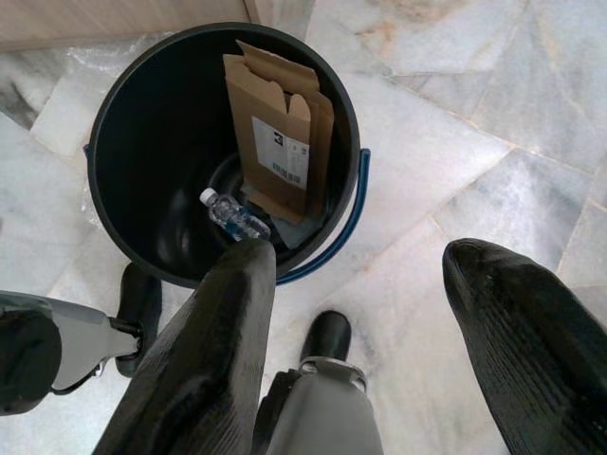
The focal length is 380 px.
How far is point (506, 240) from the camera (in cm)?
64.9
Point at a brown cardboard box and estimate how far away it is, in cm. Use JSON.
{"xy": [249, 71], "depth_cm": 44.6}
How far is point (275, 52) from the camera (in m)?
0.43
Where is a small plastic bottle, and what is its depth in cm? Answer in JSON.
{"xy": [226, 212], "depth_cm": 64.7}
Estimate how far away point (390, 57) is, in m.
0.69
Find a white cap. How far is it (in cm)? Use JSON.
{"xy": [207, 194], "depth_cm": 64.2}
